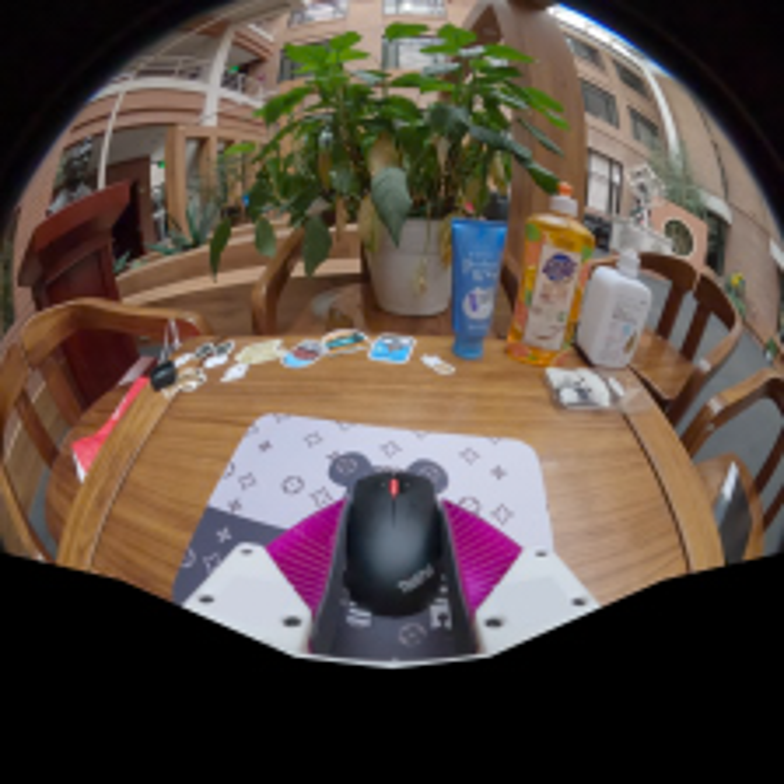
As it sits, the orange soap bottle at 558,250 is 8 in tall.
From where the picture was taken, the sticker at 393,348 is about 15 in away.
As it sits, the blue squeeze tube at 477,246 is 6 in tall.
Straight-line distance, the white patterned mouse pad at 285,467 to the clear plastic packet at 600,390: 13 in.
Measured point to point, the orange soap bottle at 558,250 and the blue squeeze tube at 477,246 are 3 in apart.
